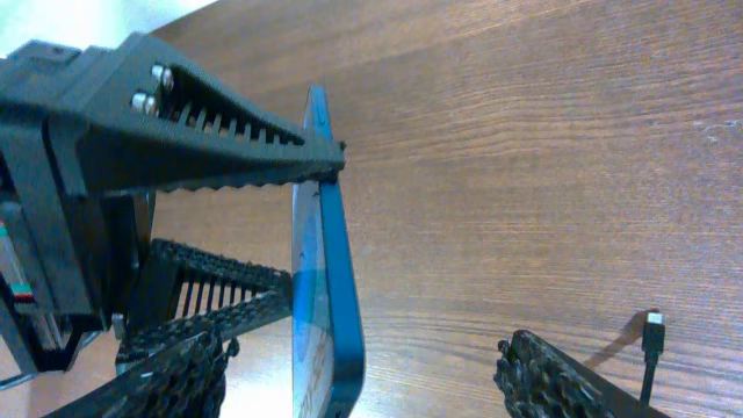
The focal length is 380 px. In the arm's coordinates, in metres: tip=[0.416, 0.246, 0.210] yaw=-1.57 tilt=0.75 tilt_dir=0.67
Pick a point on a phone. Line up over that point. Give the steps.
Phone: at (326, 325)
Where the gripper would land: (367, 346)
Offset right in the picture ≈ -0.008 m
Offset up in the picture ≈ 0.005 m
Picture right, in the arm's axes = (cos(yaw), sin(yaw)) = (cos(-1.57), sin(-1.57)) = (0.001, -1.000)
Picture up, in the arm's axes = (-sin(yaw), cos(yaw)) = (1.000, 0.001)
Move = offset right · picture right + offset up · picture up = -0.008 · (0.001, -1.000) + 0.005 · (1.000, 0.001) = (0.005, 0.008) m
New position = tip + move = (0.416, 0.246) + (0.005, 0.008) = (0.421, 0.254) m
Length of the move = √(0.005² + 0.008²) = 0.009 m
Lined up before the move (within 0.02 m)? 0.009 < 0.02, so yes
